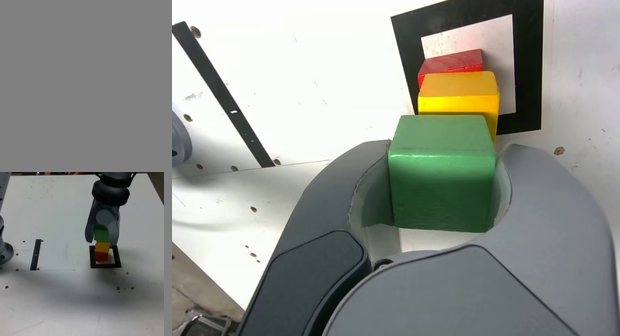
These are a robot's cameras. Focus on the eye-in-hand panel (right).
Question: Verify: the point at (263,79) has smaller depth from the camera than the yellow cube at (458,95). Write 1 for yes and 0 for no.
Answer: 0

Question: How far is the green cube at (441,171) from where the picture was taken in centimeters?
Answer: 10.1

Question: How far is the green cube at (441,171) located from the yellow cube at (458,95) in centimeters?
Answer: 5.1

